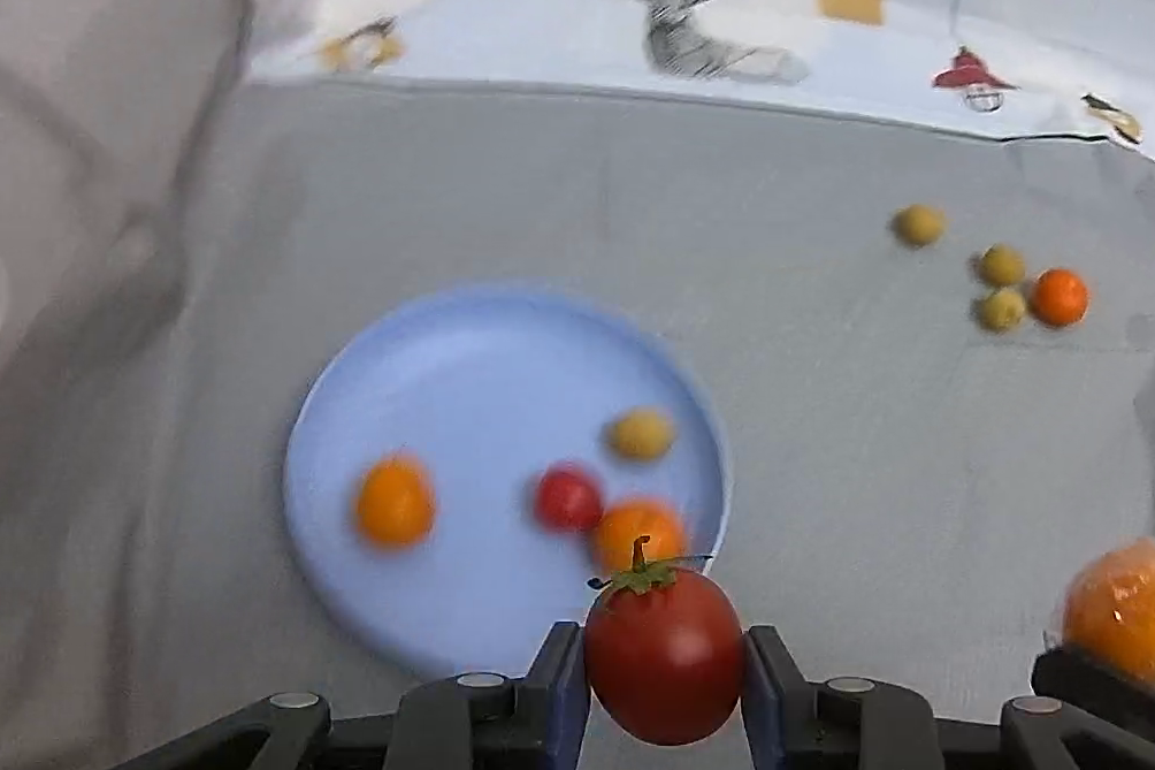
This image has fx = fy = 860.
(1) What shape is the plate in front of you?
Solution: The plate is round.
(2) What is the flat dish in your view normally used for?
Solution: It is normally used for serving or holding food.
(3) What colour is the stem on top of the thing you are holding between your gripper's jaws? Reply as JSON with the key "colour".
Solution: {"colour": "green"}
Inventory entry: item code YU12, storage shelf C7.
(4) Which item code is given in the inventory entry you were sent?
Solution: The item code is YU12.
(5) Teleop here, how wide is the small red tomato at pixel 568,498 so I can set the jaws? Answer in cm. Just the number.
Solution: 3.1
